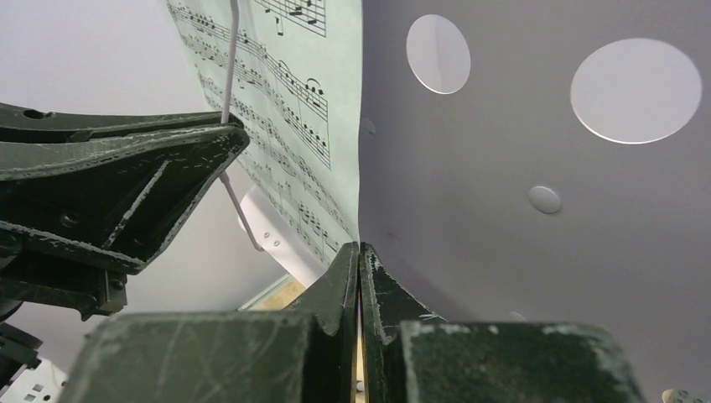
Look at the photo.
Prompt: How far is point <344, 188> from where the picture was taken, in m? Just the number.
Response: 0.129

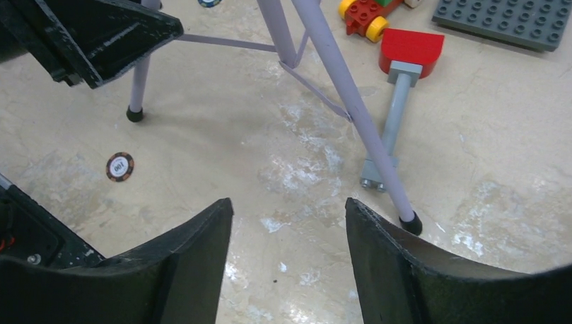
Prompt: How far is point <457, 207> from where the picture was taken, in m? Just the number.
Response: 0.308

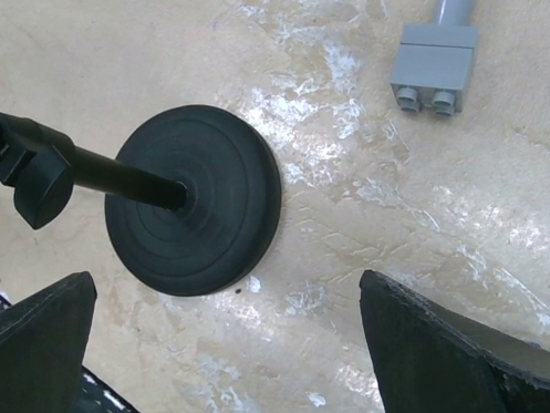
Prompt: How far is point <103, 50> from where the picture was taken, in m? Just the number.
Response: 0.333

